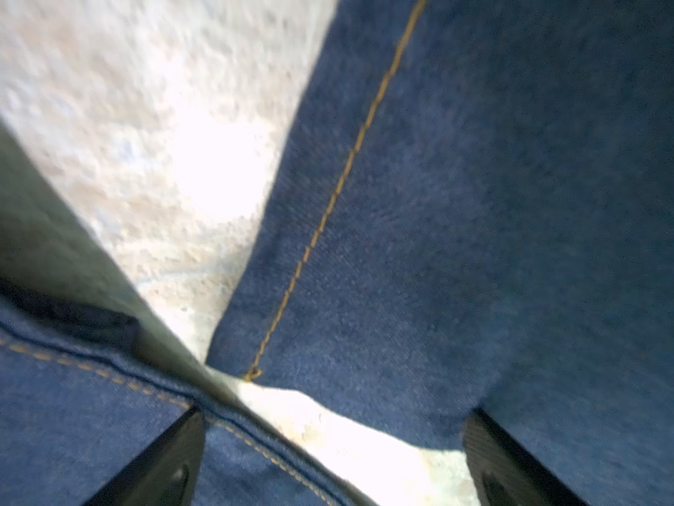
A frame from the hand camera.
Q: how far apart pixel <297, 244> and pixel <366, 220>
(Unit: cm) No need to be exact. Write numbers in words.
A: Two centimetres
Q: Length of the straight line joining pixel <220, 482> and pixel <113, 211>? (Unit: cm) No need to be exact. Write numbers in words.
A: Eleven centimetres
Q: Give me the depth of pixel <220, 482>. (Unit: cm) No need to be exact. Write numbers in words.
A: Twelve centimetres
